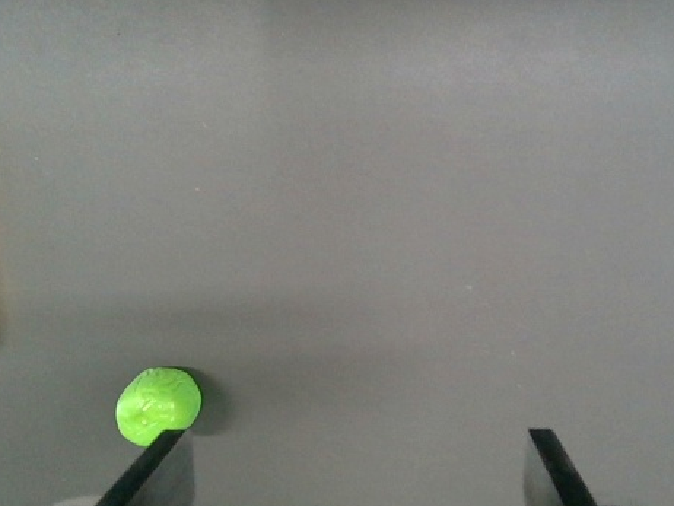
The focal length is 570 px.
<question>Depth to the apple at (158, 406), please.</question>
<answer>0.562 m</answer>
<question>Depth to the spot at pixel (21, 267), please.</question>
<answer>0.616 m</answer>
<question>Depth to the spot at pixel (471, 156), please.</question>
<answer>0.551 m</answer>
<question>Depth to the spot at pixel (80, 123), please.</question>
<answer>0.580 m</answer>
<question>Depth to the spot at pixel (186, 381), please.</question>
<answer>0.599 m</answer>
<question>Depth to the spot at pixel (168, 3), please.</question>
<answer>0.551 m</answer>
